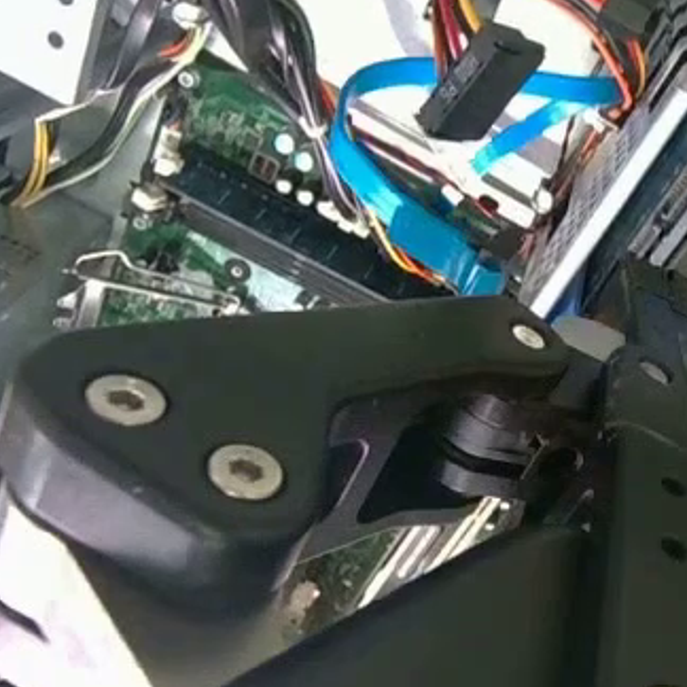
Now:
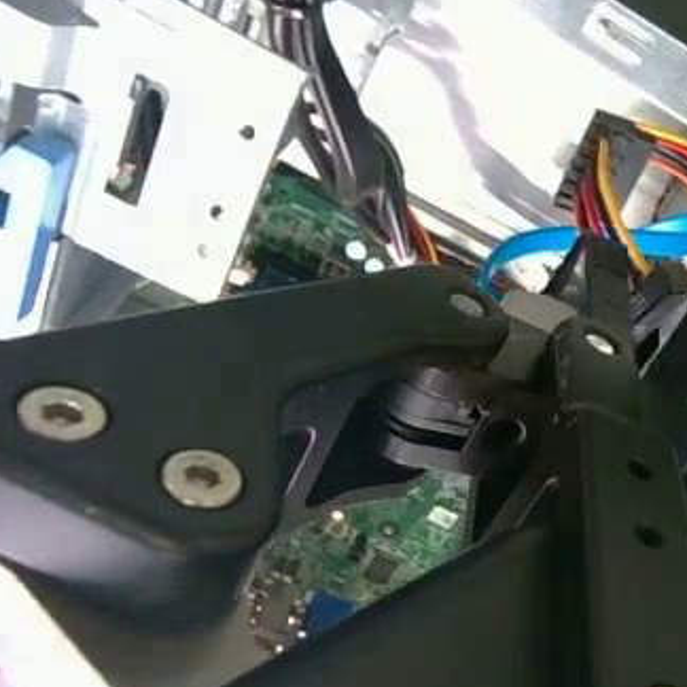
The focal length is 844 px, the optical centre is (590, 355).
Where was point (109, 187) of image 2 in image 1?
out of view
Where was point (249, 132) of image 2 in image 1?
out of view
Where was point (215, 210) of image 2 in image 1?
out of view
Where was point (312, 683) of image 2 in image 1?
on the gripper
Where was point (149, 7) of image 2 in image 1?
out of view
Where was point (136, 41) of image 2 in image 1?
out of view
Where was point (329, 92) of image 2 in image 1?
out of view
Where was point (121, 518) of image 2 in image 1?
on the gripper
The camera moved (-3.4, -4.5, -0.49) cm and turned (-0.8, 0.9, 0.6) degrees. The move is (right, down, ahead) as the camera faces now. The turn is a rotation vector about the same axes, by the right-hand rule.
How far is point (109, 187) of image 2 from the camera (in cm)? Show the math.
In image 1: out of view, so can't triangulate
Estimated depth ≈ 17.0 cm
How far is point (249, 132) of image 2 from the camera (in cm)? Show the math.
In image 1: out of view, so can't triangulate
Estimated depth ≈ 16.2 cm
